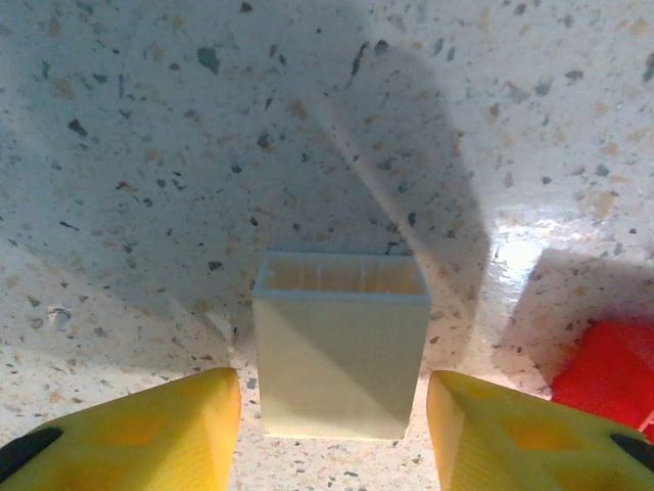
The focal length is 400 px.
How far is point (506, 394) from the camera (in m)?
0.075
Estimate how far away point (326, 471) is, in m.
0.117
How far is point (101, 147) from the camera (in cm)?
7.3
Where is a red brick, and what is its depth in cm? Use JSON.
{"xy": [612, 373], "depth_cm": 7.8}
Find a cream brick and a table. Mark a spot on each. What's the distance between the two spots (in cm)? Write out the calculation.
Cream brick: pixel (339, 353), depth ≈ 7.6 cm
Table: pixel (154, 153), depth ≈ 7.3 cm
Difference in the image plane ≈ 5.1 cm
Depth difference = 7.6 − 7.3 = 0.3 cm
Straight-line distance = √(difference in the image plane² + depth difference²) = √(5.1² + 0.3²) = 5.1 cm
